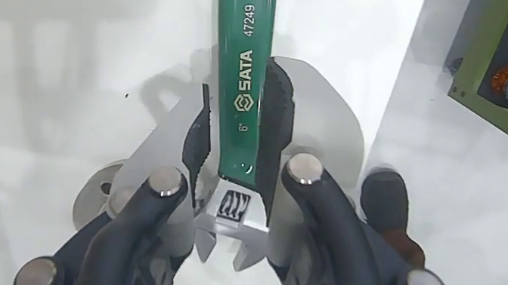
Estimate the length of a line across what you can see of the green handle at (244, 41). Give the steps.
Actual span: about 1.9 cm
Edges: (218, 40), (271, 43)
Apparent span = sqrt((271 - 218)^2 + (43 - 40)^2) = 53 px
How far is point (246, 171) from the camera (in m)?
0.136
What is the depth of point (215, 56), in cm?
14.7
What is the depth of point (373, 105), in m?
0.149
